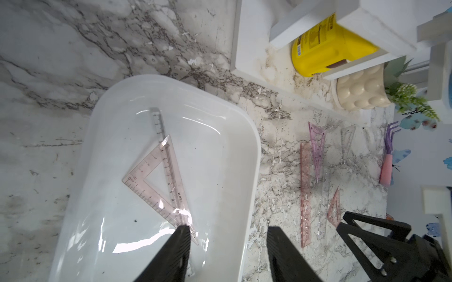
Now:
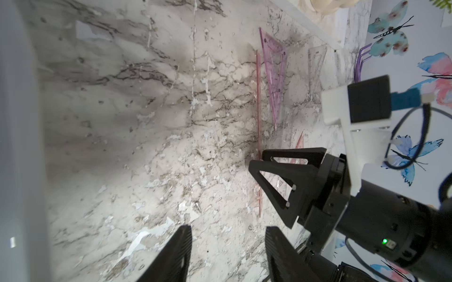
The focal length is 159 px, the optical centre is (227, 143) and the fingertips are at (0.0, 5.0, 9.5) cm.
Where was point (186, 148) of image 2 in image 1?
[267, 186]
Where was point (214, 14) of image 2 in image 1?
[286, 119]
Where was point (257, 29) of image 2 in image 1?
[307, 122]
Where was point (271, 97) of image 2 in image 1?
[314, 160]
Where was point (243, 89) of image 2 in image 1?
[298, 155]
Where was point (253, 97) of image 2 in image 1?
[303, 160]
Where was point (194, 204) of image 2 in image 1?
[267, 221]
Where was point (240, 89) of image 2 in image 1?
[296, 155]
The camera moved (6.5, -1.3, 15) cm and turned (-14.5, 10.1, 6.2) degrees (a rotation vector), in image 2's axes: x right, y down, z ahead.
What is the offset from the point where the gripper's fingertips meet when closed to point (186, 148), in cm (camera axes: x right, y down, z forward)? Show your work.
Same point in image 1: (267, 186)
Lens distortion: small
Without the rotation = (267, 186) rotated by (14.5, -10.1, -6.2) degrees = (239, 141)
Parallax in x = 239 − 186 = 53 px
Pixels from centre = 239 − 227 = 12 px
Depth = (focal length × move right − pixels from centre × move ahead) / parallax = (159 × 6.5 − 12 × 15) / 53 = (1033.5 − 180) / 53 = 853.5 / 53 = 16.1 cm
Right of the camera = (x − centre x) × depth / focal length = (186 − 227) × 16.1 / 159 = -4.2 cm
Down from the camera = (y − centre y) × depth / focal length = (148 − 143) × 16.1 / 159 = 0.5 cm
Offset = (right, down, depth) − fingertips = (-4.2, 0.5, 16.1) − (0.0, 5.0, 9.5) = (-4.2, -4.5, 6.6) cm
Is that point where the fingertips would close? no
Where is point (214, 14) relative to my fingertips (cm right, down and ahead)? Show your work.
Same point in image 1: (286, 119)
Lens distortion: small
Without the rotation = (286, 119) rotated by (14.5, -10.1, -6.2) degrees = (254, 72)
Parallax in y = 72 − 14 = 58 px
Pixels from centre = 72 − 143 = -71 px
Depth = (focal length × move down − pixels from centre × move ahead) / parallax = (159 × (-1.3) − (-71) × 15) / 58 = (-206.7 − (-1065)) / 58 = 858.3 / 58 = 14.8 cm
Right of the camera ≈ -1.2 cm
Down from the camera ≈ -11.4 cm
Offset = (right, down, depth) − fingertips = (-1.2, -11.4, 14.8) − (0.0, 5.0, 9.5) = (-1.2, -16.4, 5.3) cm
Is that point where the fingertips would close? no
